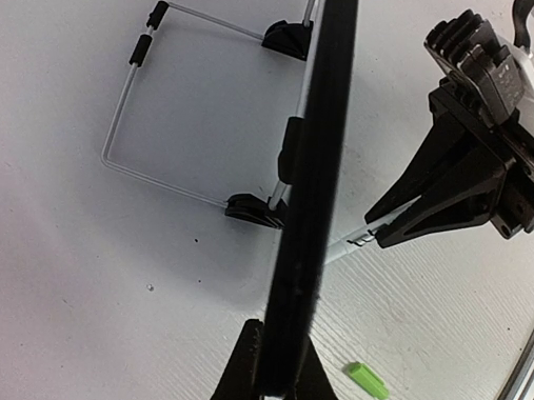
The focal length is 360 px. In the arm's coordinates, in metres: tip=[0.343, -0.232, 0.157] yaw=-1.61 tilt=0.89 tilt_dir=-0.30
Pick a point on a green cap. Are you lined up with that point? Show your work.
Green cap: pixel (357, 371)
Spot straight below the gripper: (210, 307)
Error right in the picture ≈ 0.112 m
Error up in the picture ≈ -0.055 m
Picture right, in the arm's axes = (cos(yaw), sin(yaw)) = (cos(-1.61), sin(-1.61)) = (-0.039, -0.999)
Picture up, in the arm's axes = (-sin(yaw), cos(yaw)) = (0.999, -0.039)
Move = error right · picture right + error up · picture up = 0.112 · (-0.039, -0.999) + (-0.055) · (0.999, -0.039) = (-0.059, -0.110) m
New position = tip + move = (0.343, -0.232) + (-0.059, -0.110) = (0.284, -0.342) m
Length of the move = √((-0.059)² + (-0.110)²) = 0.125 m
Lined up (within 0.02 m)? 0.125 ≥ 0.02, so no
